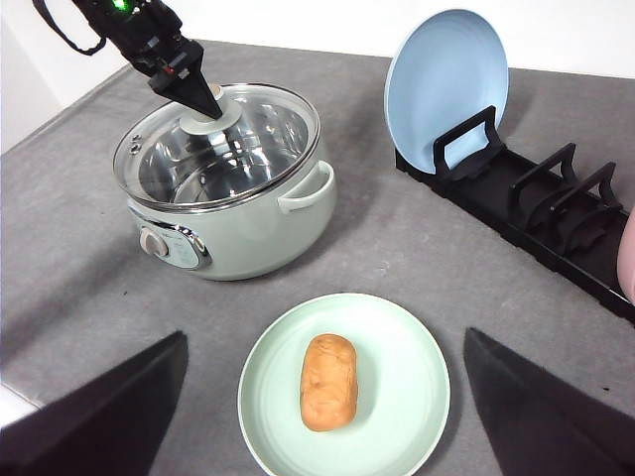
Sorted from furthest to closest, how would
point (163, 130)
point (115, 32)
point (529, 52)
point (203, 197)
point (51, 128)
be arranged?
point (51, 128) → point (529, 52) → point (203, 197) → point (163, 130) → point (115, 32)

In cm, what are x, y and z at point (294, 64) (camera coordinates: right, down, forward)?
(-6.5, -34.8, 91.1)

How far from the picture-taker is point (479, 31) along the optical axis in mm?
568

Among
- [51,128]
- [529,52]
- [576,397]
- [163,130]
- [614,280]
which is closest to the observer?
[576,397]

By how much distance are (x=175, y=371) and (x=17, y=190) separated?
32.33 inches

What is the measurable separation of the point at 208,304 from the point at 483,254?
0.33 meters

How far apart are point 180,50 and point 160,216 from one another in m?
0.17

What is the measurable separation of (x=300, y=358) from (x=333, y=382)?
0.08 meters

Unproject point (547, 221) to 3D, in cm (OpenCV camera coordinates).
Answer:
(23.4, -1.6, 47.8)

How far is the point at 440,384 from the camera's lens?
0.42 meters

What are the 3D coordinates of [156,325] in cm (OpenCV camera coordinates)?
(-20.2, 10.6, 53.4)

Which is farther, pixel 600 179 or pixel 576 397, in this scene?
pixel 600 179

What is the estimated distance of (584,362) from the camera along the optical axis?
16.88 inches

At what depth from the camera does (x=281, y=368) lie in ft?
1.51

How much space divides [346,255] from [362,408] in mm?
194

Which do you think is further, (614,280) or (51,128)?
(51,128)

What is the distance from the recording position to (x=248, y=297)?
54.0cm

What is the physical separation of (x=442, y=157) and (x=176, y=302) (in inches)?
15.03

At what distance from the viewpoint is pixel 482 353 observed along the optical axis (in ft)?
0.36

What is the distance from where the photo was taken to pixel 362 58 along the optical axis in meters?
0.89

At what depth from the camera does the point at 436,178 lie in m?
0.60

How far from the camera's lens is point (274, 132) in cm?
59.0

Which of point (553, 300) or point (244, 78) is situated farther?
point (244, 78)
